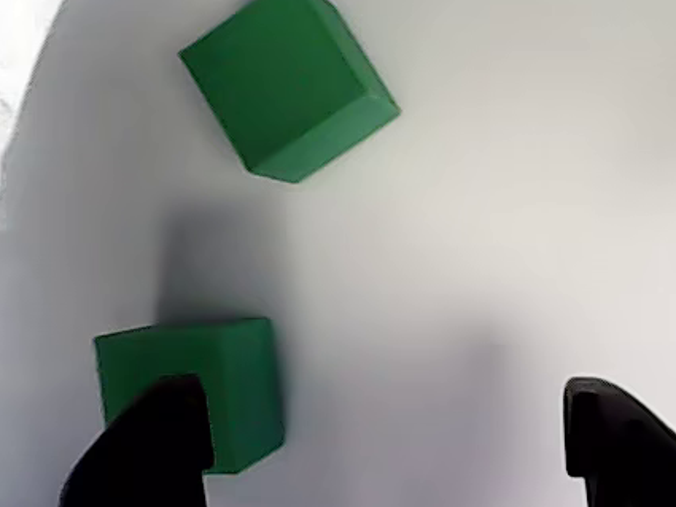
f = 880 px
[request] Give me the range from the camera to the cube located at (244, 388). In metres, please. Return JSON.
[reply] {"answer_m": 0.13}
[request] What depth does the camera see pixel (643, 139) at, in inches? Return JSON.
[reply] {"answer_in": 5}
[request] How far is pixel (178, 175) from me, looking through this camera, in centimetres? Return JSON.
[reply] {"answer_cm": 15}
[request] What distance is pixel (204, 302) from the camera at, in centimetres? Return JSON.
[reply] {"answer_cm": 15}
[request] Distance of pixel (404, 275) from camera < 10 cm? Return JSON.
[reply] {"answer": false}
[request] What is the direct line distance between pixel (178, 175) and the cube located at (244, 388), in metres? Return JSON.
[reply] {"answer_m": 0.04}
